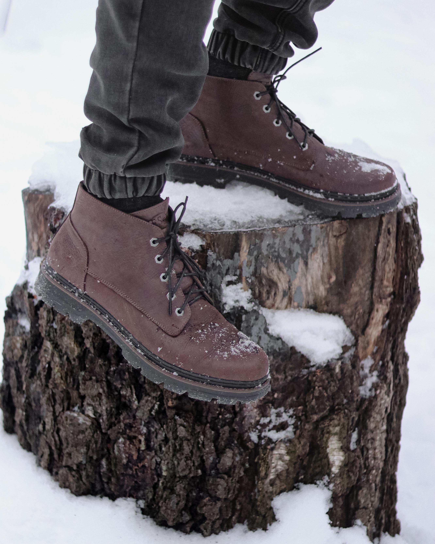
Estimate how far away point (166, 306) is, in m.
1.99
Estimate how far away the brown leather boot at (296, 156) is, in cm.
210.4
